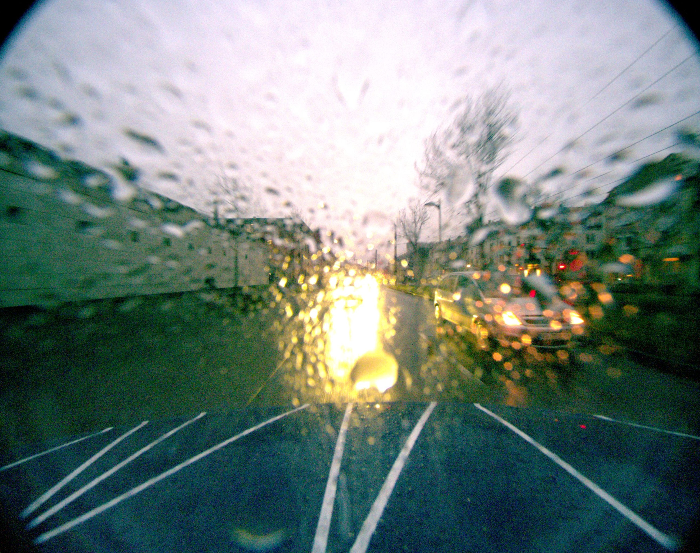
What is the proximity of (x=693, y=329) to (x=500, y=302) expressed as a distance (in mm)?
5564

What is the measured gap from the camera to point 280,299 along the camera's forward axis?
1686 centimetres

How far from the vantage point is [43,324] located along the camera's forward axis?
24.6ft

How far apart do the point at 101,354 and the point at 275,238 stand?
50592 mm

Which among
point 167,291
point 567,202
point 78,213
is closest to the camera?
point 78,213

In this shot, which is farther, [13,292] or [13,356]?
[13,292]

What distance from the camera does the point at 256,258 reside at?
3053 cm

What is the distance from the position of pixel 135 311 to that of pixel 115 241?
487 centimetres

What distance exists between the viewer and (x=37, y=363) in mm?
4447

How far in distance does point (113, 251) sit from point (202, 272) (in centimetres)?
729

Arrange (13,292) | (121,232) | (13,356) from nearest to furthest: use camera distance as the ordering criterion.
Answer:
1. (13,356)
2. (13,292)
3. (121,232)

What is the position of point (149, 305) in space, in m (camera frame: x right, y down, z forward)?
(-10.16, 1.32, 12.36)

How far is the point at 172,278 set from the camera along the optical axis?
16472 mm

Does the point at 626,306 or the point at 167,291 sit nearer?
the point at 626,306

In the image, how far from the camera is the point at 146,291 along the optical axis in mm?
14421

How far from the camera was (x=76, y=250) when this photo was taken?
10808 millimetres

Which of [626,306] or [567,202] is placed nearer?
[626,306]

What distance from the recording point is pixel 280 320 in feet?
30.5

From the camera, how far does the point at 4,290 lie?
8570 mm

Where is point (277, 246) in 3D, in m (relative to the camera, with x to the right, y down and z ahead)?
(-16.01, -7.01, 53.30)

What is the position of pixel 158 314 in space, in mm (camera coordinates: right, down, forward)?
(-7584, 1401, 9654)

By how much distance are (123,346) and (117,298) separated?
9817 mm

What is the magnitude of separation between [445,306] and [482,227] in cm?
619
